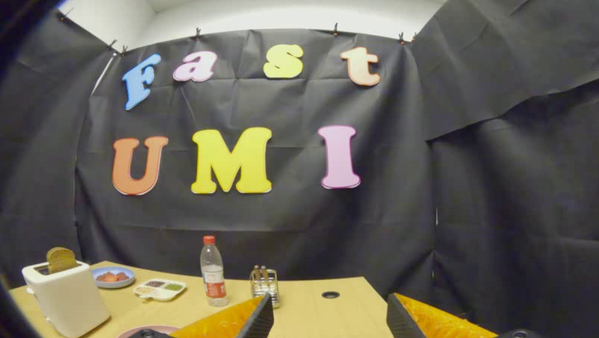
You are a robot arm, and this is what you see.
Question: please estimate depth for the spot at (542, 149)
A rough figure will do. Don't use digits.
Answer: Forty centimetres.

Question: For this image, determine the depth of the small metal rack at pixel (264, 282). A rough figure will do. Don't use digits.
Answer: Fifty-eight centimetres.

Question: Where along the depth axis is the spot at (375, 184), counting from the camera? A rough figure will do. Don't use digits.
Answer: One hundred one centimetres.

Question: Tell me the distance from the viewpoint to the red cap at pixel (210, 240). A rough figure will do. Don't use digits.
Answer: Sixty-one centimetres.

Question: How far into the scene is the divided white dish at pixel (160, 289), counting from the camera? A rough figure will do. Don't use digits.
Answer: Fifty-nine centimetres.

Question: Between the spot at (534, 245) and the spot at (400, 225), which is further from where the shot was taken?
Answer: The spot at (400, 225).

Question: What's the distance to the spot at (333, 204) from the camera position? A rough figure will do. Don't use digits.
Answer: One hundred centimetres.

